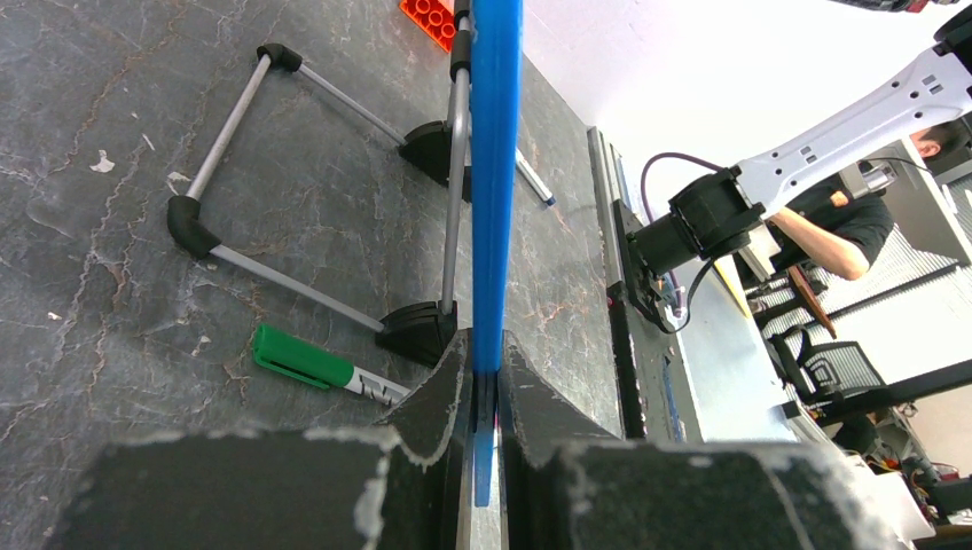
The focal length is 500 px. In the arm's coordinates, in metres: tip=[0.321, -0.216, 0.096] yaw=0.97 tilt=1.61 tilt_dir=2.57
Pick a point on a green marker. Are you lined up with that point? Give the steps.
Green marker: at (284, 354)
Where the gripper would land if it went straight down: (331, 436)
Error right in the picture ≈ -0.030 m
Error up in the picture ≈ 0.021 m
Picture right, in the arm's axes = (cos(yaw), sin(yaw)) = (cos(0.97), sin(0.97)) = (0.565, 0.825)
Picture up, in the arm's axes = (-sin(yaw), cos(yaw)) = (-0.825, 0.565)
Move = error right * picture right + error up * picture up = -0.030 * (0.565, 0.825) + 0.021 * (-0.825, 0.565) = (-0.034, -0.013) m
New position = tip + move = (0.321, -0.216) + (-0.034, -0.013) = (0.287, -0.229) m
Distance to move = sqrt((-0.034)^2 + (-0.013)^2) = 0.036 m
Lined up (within 0.02 m)? 0.036 >= 0.02, so no
